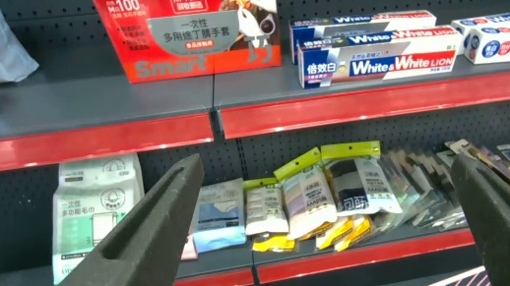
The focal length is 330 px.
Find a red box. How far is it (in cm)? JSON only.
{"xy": [179, 38], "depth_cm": 47.1}
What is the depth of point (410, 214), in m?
0.75
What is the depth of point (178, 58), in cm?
48.9
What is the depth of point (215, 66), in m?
0.51
